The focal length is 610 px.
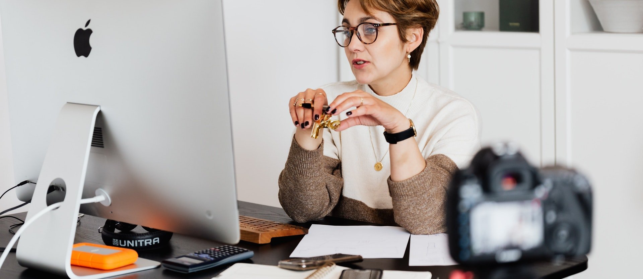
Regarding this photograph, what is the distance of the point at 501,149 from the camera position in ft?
0.99

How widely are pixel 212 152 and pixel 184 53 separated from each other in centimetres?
16

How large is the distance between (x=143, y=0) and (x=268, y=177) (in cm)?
210

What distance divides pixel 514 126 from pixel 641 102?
0.50m

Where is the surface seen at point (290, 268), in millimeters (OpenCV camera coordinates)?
(-55, 224, 1066)

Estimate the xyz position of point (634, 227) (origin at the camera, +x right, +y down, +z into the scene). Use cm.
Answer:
(116, 33, 227)

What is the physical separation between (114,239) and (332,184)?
1.85 ft

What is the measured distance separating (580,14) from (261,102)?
1.43 meters

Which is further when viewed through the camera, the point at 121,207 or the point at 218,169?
the point at 121,207

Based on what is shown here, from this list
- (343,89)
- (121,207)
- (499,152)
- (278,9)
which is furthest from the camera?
(278,9)

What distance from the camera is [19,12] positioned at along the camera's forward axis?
3.82 ft

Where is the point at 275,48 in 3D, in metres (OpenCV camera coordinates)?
(-0.22, -0.44, 2.93)

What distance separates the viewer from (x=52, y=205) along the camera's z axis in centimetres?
106

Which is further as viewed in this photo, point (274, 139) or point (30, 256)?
point (274, 139)

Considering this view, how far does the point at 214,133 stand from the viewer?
0.91 m

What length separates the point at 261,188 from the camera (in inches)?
119

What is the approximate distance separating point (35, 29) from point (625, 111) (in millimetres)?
1996

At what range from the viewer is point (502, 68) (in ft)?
8.40

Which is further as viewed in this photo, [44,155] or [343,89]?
[343,89]

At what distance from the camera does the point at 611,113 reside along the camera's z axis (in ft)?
7.53

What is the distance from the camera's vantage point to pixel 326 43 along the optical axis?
123 inches

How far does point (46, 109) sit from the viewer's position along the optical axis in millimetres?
1155

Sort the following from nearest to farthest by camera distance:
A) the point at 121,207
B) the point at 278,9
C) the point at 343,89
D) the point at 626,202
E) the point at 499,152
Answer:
the point at 499,152
the point at 121,207
the point at 343,89
the point at 626,202
the point at 278,9
